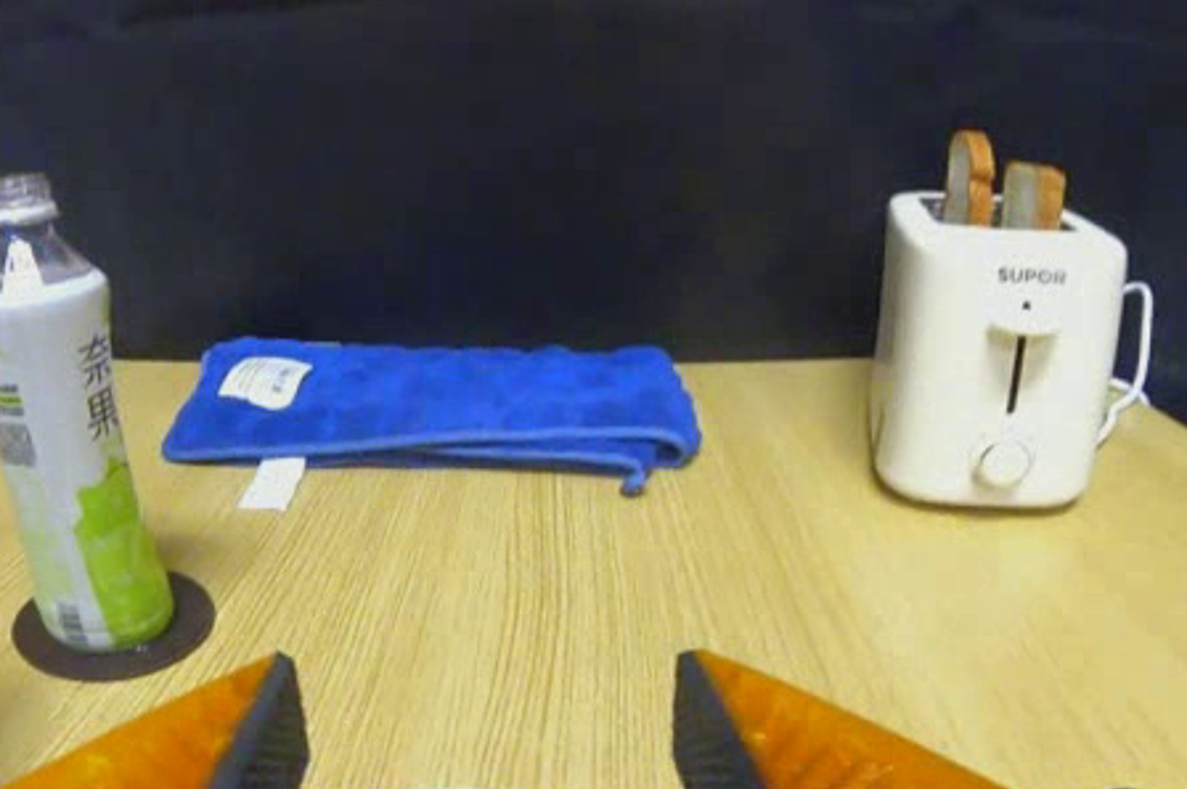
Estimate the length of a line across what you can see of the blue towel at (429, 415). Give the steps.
Physical span: about 36.0 cm
Edge pixels: (182, 410), (696, 422)
Apparent span = sqrt((696 - 182)^2 + (422 - 410)^2) = 514 px
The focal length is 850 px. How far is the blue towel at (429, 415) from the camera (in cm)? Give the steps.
Distance = focal length * physical span / apparent span = 850 * 36.0 / 514 = 59.5 cm
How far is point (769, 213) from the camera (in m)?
0.63
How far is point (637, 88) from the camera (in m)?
0.61
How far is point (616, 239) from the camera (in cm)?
65.3
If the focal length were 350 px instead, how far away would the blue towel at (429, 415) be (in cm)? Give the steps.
Distance = focal length * physical span / apparent span = 350 * 36.0 / 514 = 24.5 cm
